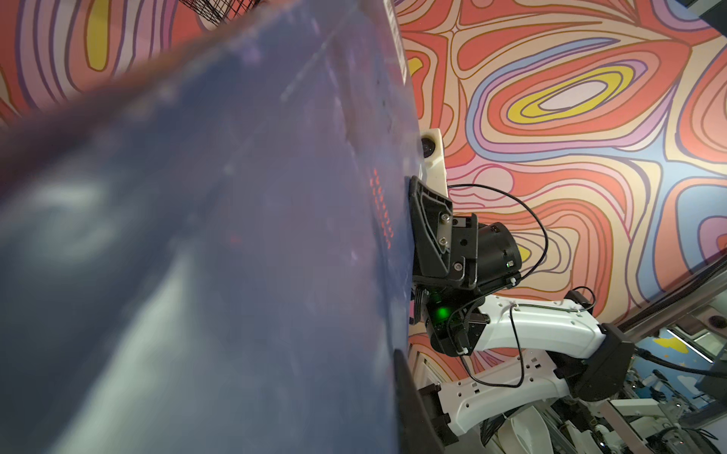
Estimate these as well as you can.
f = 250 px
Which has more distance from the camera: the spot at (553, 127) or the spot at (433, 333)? The spot at (553, 127)
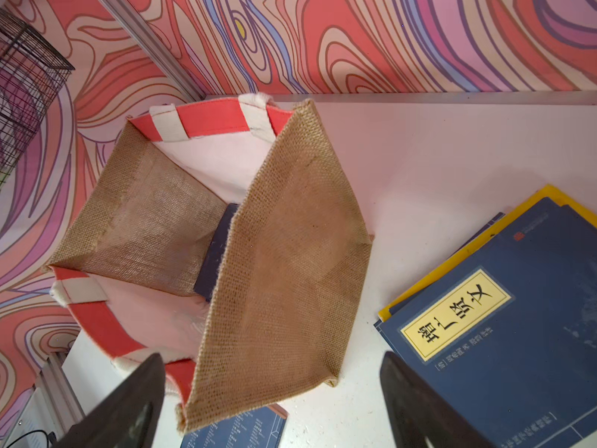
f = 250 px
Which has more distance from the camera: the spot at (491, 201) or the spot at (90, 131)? The spot at (90, 131)
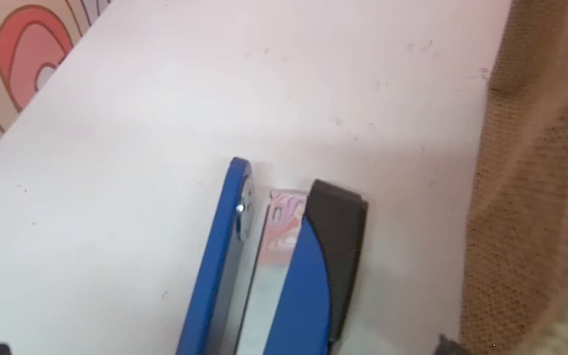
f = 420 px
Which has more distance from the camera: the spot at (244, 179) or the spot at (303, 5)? The spot at (303, 5)
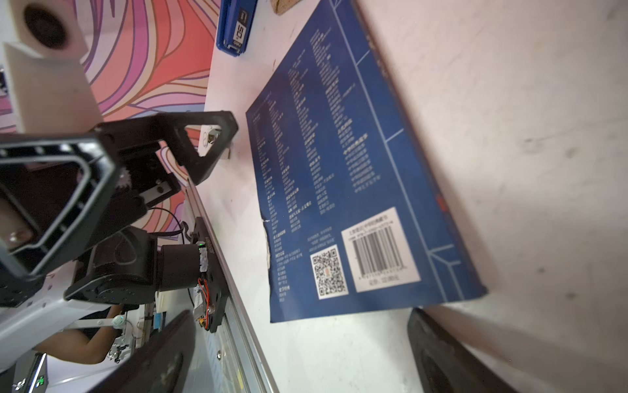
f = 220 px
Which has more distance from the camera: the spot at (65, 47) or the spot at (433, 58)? The spot at (65, 47)
